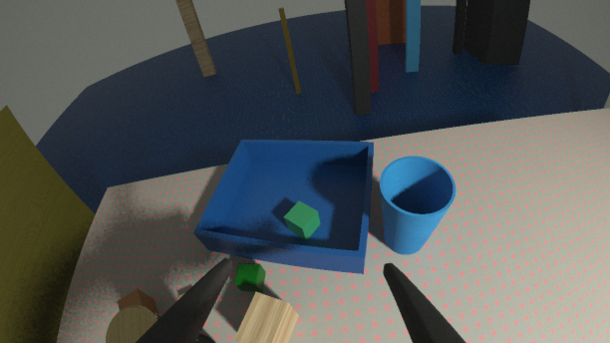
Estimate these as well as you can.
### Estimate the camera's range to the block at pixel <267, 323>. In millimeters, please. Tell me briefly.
The block at pixel <267, 323> sits about 223 mm away.

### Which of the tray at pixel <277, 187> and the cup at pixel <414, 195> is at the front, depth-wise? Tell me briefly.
The cup sits closer.

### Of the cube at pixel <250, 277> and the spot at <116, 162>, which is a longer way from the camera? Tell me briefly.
I'd go with the spot at <116, 162>.

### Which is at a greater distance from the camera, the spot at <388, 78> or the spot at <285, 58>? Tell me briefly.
The spot at <285, 58>, I'd say.

